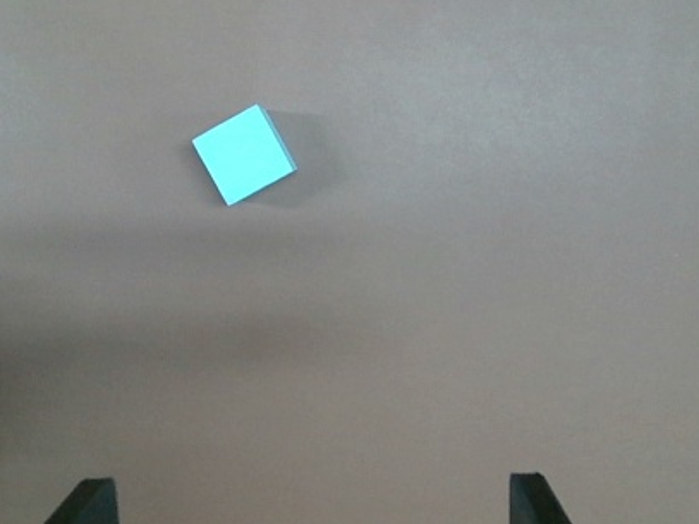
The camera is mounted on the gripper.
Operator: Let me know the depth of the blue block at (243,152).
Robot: 51.7 cm or so.
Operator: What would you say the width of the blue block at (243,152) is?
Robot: Close to 6.2 cm.
